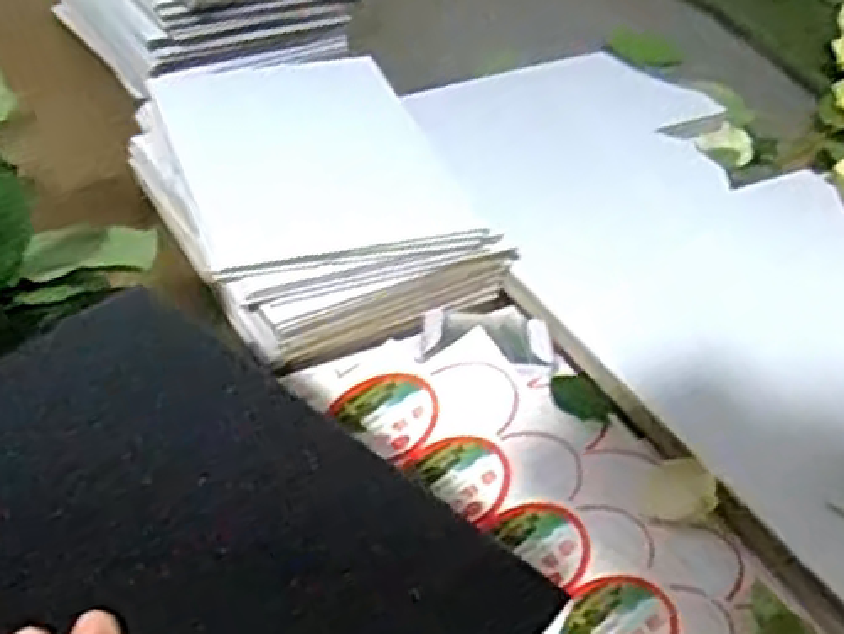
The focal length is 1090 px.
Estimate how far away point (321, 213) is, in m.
0.640
